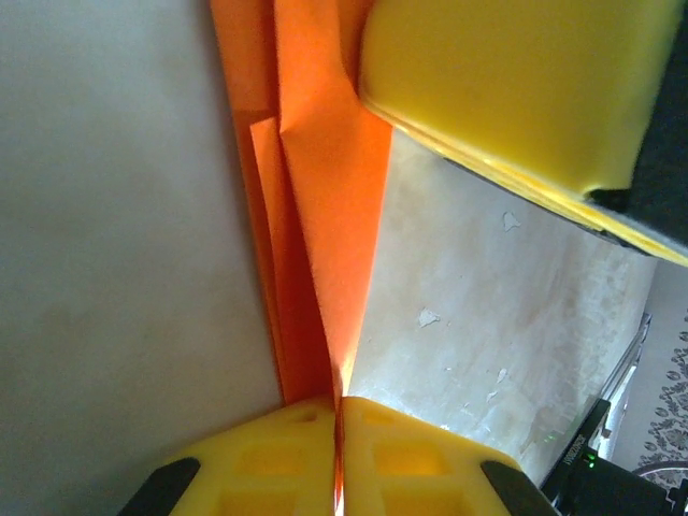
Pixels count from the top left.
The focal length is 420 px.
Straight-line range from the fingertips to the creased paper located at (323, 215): 1.8 in.
